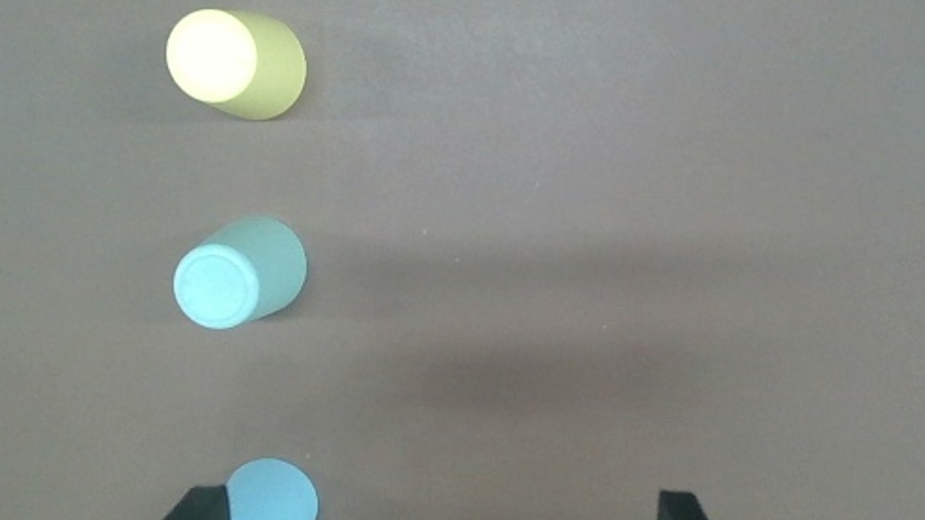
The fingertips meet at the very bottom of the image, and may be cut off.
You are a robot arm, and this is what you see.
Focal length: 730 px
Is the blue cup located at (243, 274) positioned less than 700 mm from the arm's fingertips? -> Yes
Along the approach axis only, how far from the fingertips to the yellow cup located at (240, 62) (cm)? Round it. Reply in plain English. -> In the pointing direction, the distance still to close between the jaws and the yellow cup located at (240, 62) is 30 cm.
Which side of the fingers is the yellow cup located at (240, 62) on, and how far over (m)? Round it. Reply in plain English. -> Relative to the jaws, the side-to-side position of the yellow cup located at (240, 62) is 0.15 m left.
